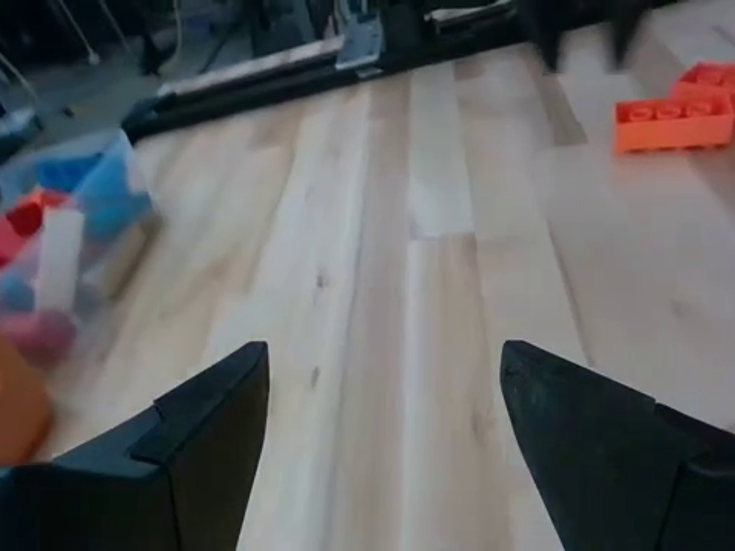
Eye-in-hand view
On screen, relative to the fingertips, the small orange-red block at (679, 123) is higher.
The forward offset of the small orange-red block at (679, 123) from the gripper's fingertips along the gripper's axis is 0.226 m.
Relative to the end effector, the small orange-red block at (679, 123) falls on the right.
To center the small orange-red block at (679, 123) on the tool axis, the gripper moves 0.202 m to the right and 0.043 m up.
